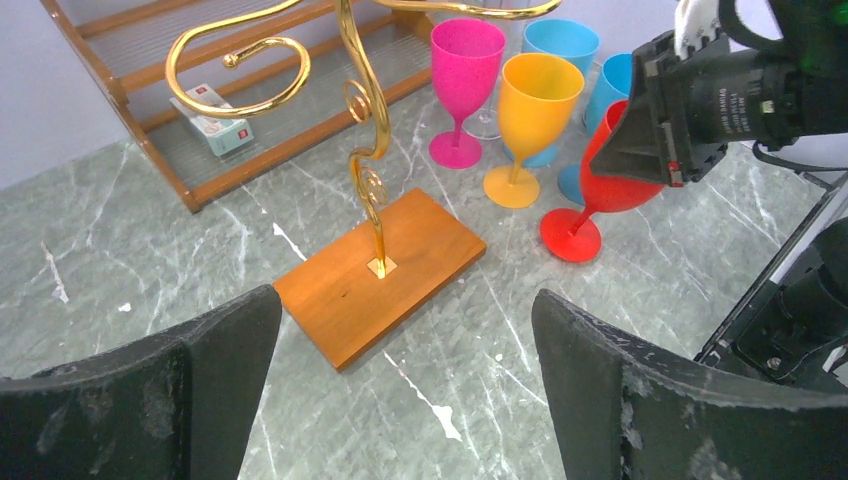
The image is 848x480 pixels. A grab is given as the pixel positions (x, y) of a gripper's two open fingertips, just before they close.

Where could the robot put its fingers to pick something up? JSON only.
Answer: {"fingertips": [[499, 83], [580, 105]]}

